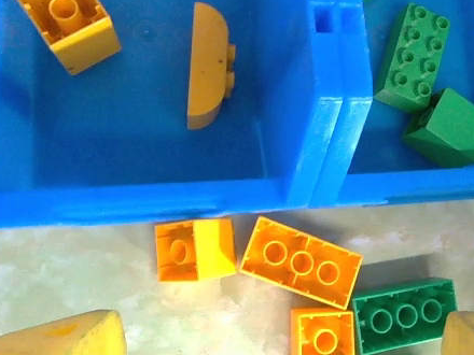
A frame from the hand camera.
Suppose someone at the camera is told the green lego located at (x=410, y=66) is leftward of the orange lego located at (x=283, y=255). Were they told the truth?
No.

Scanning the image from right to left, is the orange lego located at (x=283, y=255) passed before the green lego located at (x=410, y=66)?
No.

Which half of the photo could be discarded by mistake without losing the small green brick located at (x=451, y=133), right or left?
Left.

